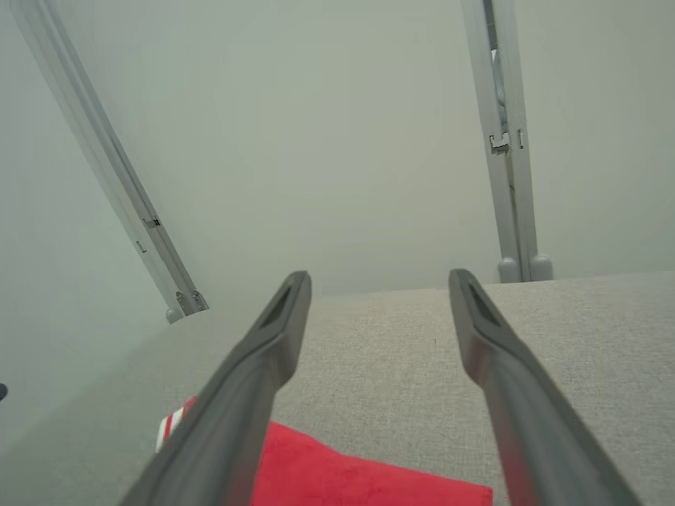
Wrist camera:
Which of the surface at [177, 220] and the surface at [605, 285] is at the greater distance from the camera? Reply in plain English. The surface at [177, 220] sits farther back.
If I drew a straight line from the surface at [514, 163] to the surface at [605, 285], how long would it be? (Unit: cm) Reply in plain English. Straight line: 35.9 centimeters.
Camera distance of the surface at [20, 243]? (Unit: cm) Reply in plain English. The surface at [20, 243] sits about 80.0 centimeters away.
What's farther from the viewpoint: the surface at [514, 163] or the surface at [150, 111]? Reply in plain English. The surface at [150, 111] is more distant.
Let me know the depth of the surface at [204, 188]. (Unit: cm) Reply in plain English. The camera is 99.4 centimeters from the surface at [204, 188].
